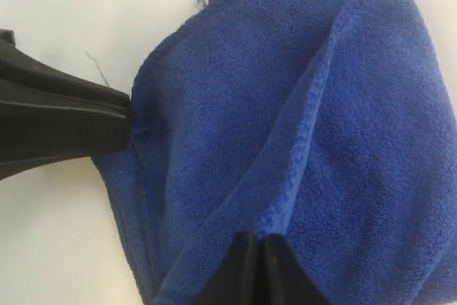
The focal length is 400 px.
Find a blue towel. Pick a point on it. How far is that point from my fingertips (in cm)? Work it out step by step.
Where the fingertips would meet: at (256, 264), depth ≈ 12.0 cm
Blue towel: at (294, 114), depth ≈ 17.3 cm
Forward = object depth - fingertip depth = 17.3 - 12.0 = 5.3 cm
Right of the fingertips ≈ 1.6 cm
Down from the fingertips ≈ -5.1 cm
Distance = √(forward² + right² + down²) = √(5.3² + 1.6² + (-5.1)²) = 7.5 cm
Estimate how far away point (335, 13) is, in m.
0.18
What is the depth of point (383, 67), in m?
0.18
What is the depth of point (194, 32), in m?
0.19
